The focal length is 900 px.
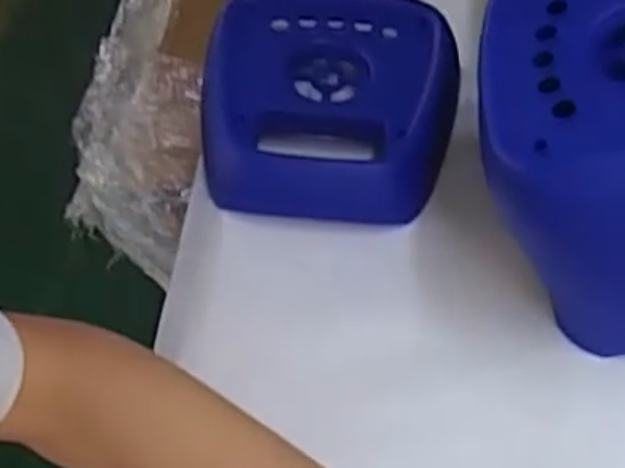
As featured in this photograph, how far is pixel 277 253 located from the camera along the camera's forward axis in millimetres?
534

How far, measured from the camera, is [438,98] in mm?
594

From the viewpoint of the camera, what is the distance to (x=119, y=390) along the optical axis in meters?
0.397

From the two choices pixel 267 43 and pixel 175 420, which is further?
pixel 267 43

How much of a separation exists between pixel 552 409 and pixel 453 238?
12.2cm

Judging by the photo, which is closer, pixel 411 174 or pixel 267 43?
pixel 411 174

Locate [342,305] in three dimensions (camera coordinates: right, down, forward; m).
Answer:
(0.018, 0.041, 0.511)

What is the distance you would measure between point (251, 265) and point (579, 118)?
0.209 meters

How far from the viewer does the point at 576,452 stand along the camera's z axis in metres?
0.453

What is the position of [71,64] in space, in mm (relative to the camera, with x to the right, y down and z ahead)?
(-537, -376, 2137)

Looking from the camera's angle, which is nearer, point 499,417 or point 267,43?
point 499,417

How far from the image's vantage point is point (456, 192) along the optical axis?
560 mm

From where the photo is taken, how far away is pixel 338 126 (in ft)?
1.850

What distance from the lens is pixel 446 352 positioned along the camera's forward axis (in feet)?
1.616

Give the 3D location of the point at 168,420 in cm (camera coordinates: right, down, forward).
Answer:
(-6.2, 8.1, 39.0)

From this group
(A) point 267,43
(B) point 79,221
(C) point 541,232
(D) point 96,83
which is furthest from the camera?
(B) point 79,221

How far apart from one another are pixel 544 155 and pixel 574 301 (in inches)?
3.93

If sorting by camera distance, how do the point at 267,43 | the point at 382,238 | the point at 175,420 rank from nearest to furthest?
1. the point at 175,420
2. the point at 382,238
3. the point at 267,43

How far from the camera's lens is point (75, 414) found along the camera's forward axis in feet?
1.288

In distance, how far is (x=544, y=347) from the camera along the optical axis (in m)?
0.491

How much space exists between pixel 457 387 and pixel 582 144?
0.507 ft

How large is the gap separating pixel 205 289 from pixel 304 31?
0.199 meters

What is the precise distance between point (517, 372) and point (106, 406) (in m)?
0.220
